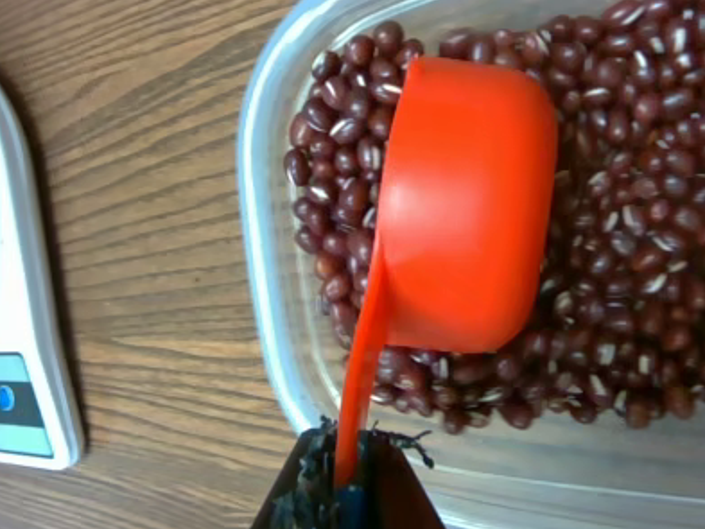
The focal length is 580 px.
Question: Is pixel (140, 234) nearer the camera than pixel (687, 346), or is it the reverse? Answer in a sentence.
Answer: Comparing pixel (140, 234) and pixel (687, 346), the smaller distance from the camera belongs to pixel (687, 346).

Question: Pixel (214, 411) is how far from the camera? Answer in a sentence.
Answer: Relative to the camera, pixel (214, 411) sits at a depth of 248 millimeters.

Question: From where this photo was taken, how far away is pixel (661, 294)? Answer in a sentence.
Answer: Pixel (661, 294) has a depth from the camera of 122 millimeters.

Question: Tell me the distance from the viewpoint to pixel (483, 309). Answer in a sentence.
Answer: Along the camera's viewing axis, pixel (483, 309) is 103 millimeters out.

